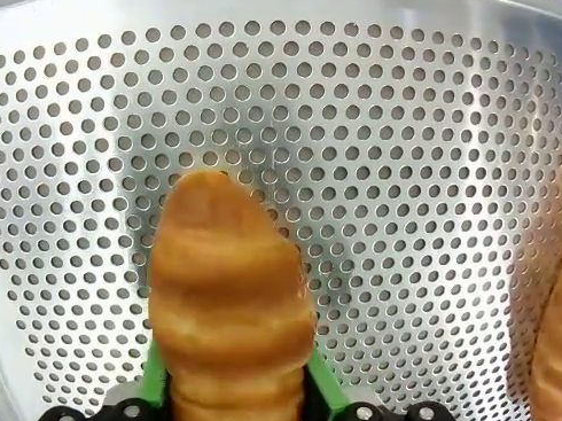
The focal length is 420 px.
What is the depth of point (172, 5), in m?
0.118
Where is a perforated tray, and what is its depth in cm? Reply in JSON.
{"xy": [404, 103], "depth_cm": 13.0}
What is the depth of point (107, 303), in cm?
15.5
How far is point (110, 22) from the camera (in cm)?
11.9
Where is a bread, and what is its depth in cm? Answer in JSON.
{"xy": [231, 310], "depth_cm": 10.7}
